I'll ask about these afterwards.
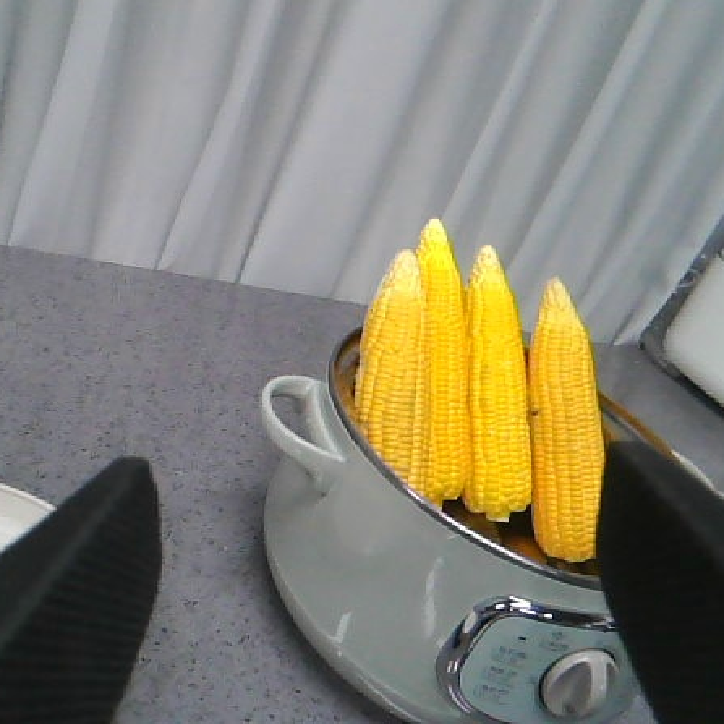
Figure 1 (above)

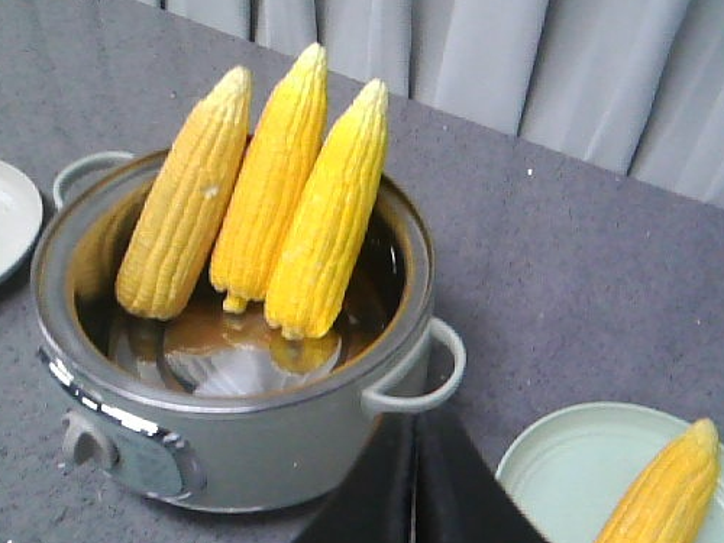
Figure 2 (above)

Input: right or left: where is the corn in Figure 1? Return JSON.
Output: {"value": "right"}
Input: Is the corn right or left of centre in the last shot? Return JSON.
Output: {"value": "left"}
